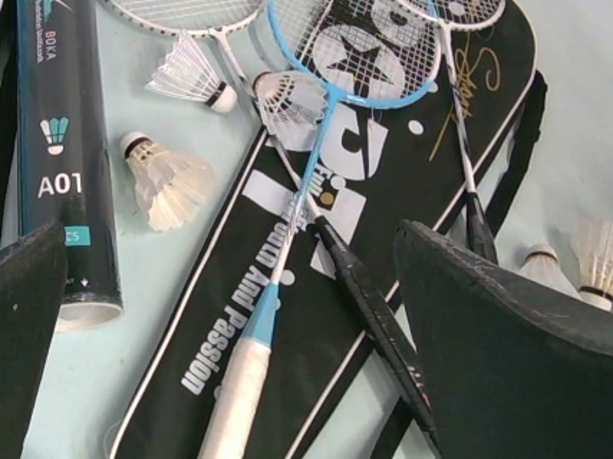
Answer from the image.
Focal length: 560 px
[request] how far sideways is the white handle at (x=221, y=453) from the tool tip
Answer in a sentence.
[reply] Centering the tool tip on the white handle at (x=221, y=453) calls for a sideways translation of 0.8 centimetres left.
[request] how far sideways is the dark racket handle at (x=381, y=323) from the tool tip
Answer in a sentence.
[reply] Centering the tool tip on the dark racket handle at (x=381, y=323) calls for a sideways translation of 11.0 centimetres right.
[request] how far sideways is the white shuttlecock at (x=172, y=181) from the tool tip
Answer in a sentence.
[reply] Centering the tool tip on the white shuttlecock at (x=172, y=181) calls for a sideways translation of 4.4 centimetres left.
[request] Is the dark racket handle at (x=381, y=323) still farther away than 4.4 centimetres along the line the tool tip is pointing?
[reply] yep
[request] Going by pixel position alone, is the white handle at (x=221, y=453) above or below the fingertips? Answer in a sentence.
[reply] The white handle at (x=221, y=453) appears below the fingertips in the shot.
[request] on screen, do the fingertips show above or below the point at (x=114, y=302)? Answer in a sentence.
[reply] The fingertips appear above the point at (x=114, y=302) in the camera image.
